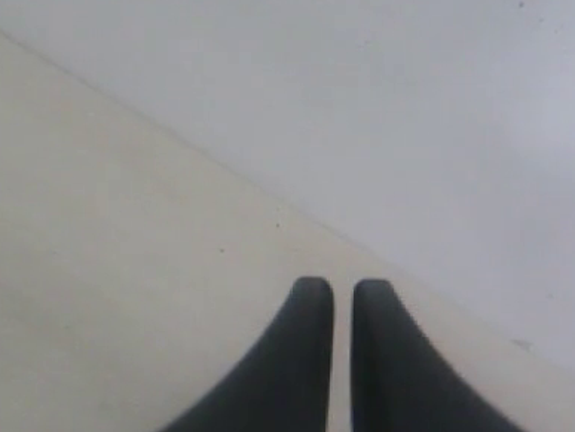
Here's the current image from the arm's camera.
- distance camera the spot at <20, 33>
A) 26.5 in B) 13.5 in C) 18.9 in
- A) 26.5 in
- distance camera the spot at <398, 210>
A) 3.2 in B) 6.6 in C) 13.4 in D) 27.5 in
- D) 27.5 in
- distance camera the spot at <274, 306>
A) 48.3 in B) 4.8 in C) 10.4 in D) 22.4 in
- D) 22.4 in
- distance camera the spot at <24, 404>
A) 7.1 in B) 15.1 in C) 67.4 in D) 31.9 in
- B) 15.1 in
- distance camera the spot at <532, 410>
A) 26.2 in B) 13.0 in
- A) 26.2 in
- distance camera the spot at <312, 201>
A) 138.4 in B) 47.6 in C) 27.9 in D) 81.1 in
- C) 27.9 in
